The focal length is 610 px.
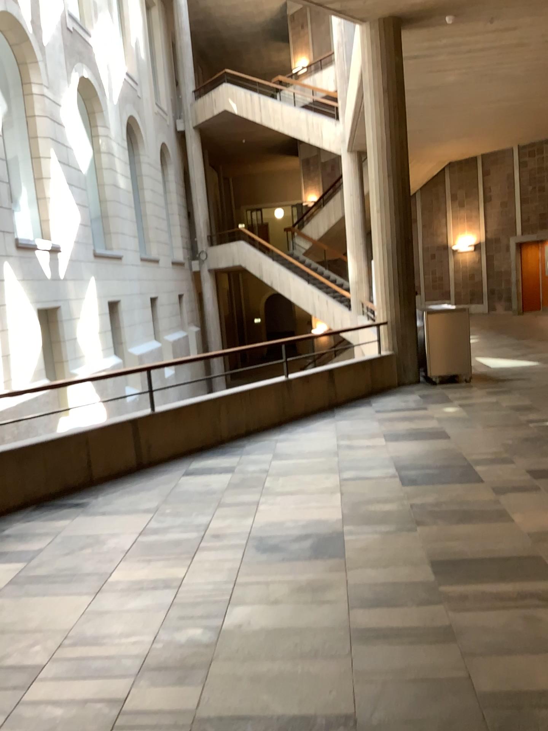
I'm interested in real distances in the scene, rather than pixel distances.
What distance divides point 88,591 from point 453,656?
194 cm

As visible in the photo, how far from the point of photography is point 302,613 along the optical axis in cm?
292

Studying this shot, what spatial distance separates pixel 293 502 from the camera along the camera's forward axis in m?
4.39

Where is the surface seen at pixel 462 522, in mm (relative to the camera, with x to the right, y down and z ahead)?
(1180, 1026, 3807)

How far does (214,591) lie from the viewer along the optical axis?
3209 millimetres

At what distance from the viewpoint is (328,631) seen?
277cm

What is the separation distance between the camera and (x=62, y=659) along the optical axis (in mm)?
2727

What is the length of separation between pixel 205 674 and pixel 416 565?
1.31 meters

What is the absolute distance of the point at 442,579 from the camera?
10.3ft

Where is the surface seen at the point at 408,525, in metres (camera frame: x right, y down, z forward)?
(0.85, 1.05, 3.82)

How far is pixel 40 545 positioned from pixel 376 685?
101 inches

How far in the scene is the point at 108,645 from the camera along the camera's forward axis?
2801mm

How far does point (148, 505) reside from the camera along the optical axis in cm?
462

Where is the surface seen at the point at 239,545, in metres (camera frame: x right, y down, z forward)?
(-0.20, 1.15, 3.74)

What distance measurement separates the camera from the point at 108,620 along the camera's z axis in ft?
9.92
